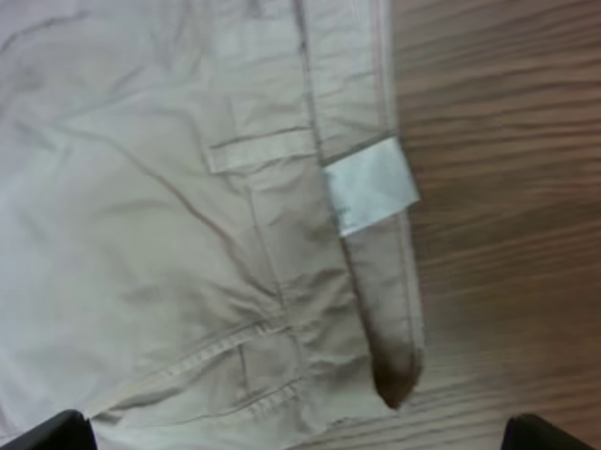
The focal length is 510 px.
> Which way, left or right, should the small white label be dragged across the image to reach the cloth near <76, 129>?
(A) left
(B) right
(A) left
> Is the small white label too wide to grasp if the fingers open to 20 mm?
(A) No
(B) Yes
(B) Yes
